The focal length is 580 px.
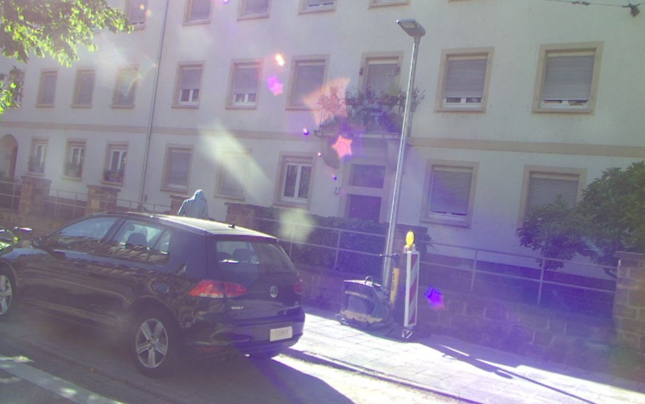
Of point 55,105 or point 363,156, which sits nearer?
point 363,156

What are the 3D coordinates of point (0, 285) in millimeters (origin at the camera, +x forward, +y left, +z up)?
(7028, 3748, -946)

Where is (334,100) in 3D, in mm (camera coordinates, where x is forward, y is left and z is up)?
(16706, -358, 2775)

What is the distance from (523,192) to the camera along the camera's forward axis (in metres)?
14.4

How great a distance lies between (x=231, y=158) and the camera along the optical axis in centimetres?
2046

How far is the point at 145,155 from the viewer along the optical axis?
22749 mm

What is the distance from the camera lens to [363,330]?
28.4 ft

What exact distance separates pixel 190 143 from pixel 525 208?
485 inches

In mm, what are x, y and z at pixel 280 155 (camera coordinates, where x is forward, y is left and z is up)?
(19005, 1331, 1435)

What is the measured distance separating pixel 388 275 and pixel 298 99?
35.7 ft

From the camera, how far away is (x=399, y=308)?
9228mm

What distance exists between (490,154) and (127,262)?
11.3m

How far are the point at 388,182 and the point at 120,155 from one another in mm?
12470

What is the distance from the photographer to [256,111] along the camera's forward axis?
1983 centimetres

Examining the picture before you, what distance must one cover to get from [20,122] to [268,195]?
50.7ft

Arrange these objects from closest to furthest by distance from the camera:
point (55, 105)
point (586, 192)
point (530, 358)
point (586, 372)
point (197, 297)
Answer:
1. point (197, 297)
2. point (586, 372)
3. point (530, 358)
4. point (586, 192)
5. point (55, 105)

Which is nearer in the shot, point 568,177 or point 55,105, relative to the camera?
point 568,177

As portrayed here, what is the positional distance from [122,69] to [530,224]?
1797cm

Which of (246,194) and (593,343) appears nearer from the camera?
(593,343)

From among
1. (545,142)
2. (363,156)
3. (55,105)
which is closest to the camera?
(545,142)

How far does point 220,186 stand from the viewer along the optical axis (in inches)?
808

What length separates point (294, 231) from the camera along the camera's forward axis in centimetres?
1111

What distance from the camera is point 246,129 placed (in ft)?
65.6
